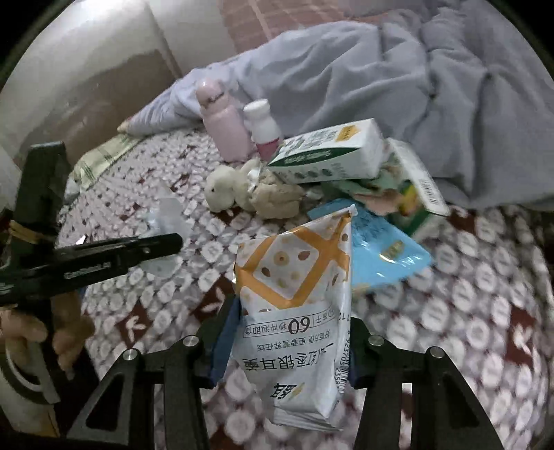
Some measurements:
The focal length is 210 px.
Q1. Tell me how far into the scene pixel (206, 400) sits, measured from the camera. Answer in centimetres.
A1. 14.2 centimetres from the camera.

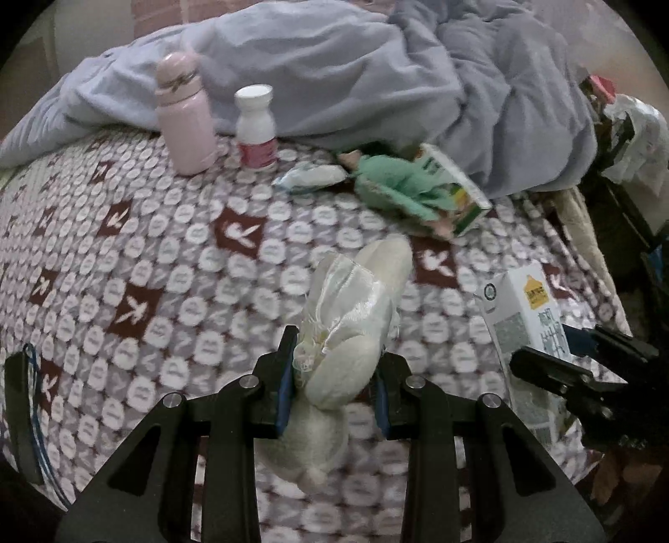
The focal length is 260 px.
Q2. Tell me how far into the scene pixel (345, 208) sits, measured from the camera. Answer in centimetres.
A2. 27.5 centimetres from the camera.

